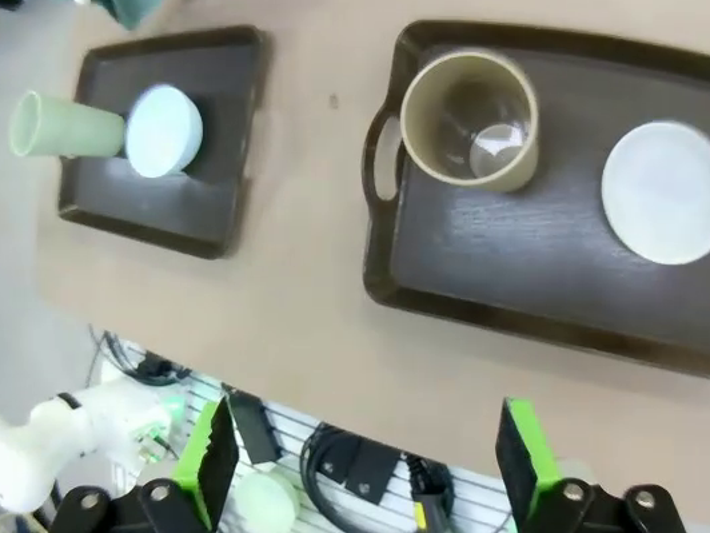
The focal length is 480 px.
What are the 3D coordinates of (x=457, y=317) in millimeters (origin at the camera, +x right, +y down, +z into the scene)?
(95, 47, 441)

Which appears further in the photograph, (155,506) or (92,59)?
(92,59)

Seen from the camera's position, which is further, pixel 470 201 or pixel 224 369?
pixel 224 369

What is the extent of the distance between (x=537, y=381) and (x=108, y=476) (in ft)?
8.06

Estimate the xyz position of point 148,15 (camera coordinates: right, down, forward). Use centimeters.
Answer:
(-31.5, -38.5, 62.8)

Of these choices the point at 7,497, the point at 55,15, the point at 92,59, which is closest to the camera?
the point at 7,497

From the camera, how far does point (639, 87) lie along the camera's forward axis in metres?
0.38

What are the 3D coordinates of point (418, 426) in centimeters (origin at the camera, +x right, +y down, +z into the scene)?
(6.7, 16.9, 49.0)

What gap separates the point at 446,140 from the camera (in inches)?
15.17

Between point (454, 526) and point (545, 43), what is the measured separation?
638 mm

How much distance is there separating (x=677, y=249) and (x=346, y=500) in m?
0.59

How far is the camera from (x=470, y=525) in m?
0.62

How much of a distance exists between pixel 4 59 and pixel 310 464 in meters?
3.34

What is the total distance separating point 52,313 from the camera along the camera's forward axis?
223.7 cm

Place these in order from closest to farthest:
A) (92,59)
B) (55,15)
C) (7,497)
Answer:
(7,497)
(92,59)
(55,15)

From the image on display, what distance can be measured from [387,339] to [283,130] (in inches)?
10.33

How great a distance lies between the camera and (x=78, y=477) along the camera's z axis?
2.29 m

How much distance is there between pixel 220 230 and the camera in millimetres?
579

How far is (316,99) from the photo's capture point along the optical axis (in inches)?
20.37

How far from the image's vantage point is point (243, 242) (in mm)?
571

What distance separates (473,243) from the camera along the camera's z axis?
453 millimetres

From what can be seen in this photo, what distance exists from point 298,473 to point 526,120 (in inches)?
24.30

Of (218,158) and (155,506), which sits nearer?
(155,506)
